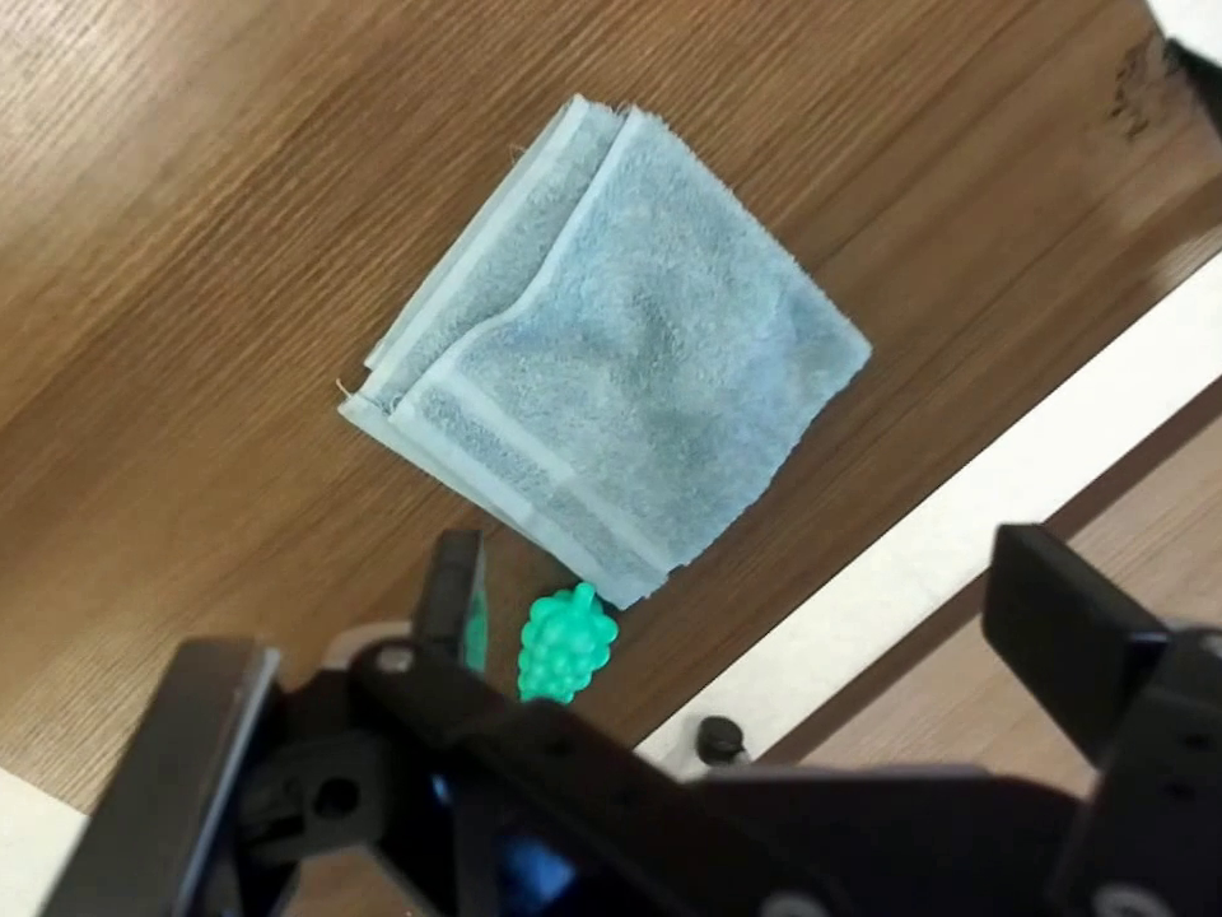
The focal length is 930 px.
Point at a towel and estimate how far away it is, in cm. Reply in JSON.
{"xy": [616, 361], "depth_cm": 42.1}
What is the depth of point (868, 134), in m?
0.407
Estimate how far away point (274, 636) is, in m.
0.454
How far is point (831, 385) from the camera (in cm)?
44.2
